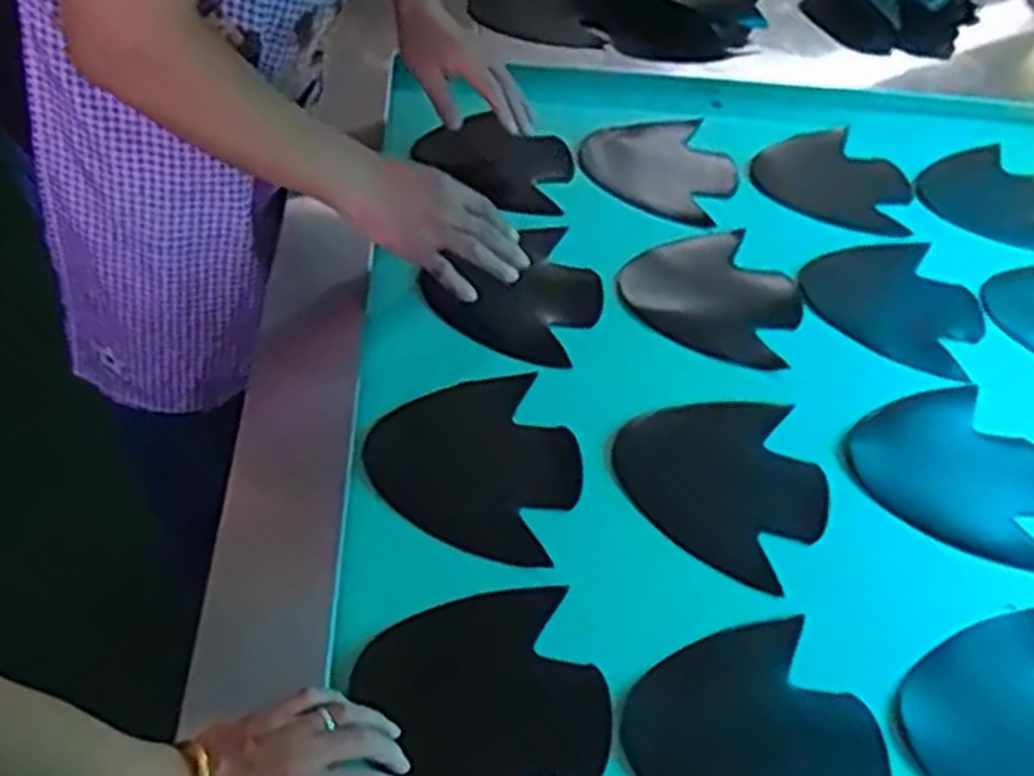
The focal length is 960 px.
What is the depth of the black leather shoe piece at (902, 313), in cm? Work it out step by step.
Endpoints: (803, 266), (984, 333)
True size ≈ 20.4 cm
Apparent size = √((984 - 803)² + (333 - 266)²) = 193 px
Depth = focal length × true size / apparent size = 960 × 20.4 / 193 = 101.5 cm
